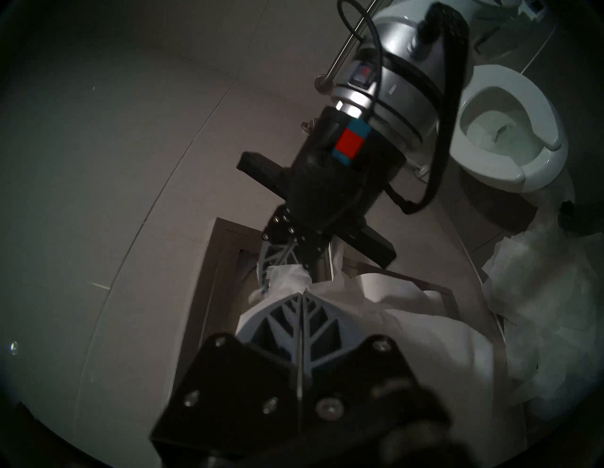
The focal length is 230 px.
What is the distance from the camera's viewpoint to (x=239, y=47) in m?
0.86

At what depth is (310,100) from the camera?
3.505 ft

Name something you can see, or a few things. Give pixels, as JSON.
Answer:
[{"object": "sheet", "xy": [443, 353]}]

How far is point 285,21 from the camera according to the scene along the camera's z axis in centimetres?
79.1

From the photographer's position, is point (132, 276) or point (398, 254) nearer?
point (132, 276)

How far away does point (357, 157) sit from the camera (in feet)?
0.35

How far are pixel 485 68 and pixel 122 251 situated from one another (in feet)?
3.78

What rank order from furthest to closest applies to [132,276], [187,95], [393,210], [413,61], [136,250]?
[393,210] → [187,95] → [136,250] → [132,276] → [413,61]

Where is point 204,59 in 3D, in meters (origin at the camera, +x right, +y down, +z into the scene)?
(-0.427, -0.774, 0.886)

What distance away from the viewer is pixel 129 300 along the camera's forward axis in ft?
1.00

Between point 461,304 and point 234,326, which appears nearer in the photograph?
point 234,326

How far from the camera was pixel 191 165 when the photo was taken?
523 mm

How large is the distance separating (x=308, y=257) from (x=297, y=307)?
8.3cm

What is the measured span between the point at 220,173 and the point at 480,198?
3.886ft

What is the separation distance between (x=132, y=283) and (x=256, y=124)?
66.6 cm

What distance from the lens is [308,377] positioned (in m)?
0.07

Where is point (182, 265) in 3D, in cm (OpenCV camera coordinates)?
(-20.4, 5.2, 37.9)

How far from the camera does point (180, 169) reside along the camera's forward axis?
0.50 meters
